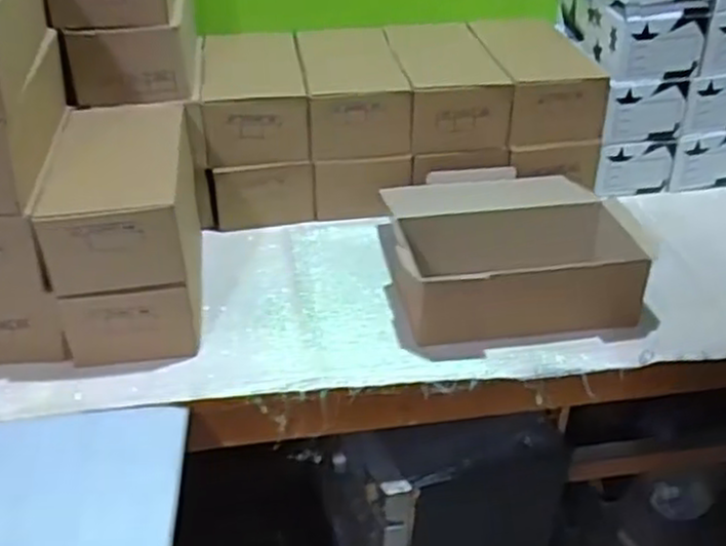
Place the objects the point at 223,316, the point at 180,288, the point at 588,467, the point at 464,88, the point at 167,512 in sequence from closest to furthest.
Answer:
the point at 167,512, the point at 180,288, the point at 223,316, the point at 464,88, the point at 588,467

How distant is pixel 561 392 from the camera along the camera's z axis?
2.943 ft

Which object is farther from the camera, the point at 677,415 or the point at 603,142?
the point at 677,415

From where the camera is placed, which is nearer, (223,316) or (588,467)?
(223,316)

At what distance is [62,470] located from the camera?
2.433ft

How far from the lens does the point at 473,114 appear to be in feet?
3.549

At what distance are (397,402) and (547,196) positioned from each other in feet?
1.201

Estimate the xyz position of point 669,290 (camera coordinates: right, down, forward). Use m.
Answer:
(0.396, 0.023, 1.002)

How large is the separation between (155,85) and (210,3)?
28.3 centimetres

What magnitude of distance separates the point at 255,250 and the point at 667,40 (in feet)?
2.089

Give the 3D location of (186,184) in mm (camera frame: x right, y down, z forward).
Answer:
(-242, -122, 1063)

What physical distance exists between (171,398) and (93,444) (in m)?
0.097

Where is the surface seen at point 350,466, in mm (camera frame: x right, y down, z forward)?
(-17, 262, 1052)

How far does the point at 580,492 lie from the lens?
4.186 feet

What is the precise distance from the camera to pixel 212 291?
1000 mm

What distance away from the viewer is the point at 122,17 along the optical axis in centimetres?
94.3

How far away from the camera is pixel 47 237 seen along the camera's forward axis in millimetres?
797

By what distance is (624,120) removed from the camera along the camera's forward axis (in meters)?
1.131

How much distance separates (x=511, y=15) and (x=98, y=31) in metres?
0.678

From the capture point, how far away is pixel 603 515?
1.282 metres

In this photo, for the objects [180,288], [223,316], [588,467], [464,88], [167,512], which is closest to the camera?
[167,512]

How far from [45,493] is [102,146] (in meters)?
0.496

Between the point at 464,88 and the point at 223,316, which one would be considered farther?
the point at 464,88
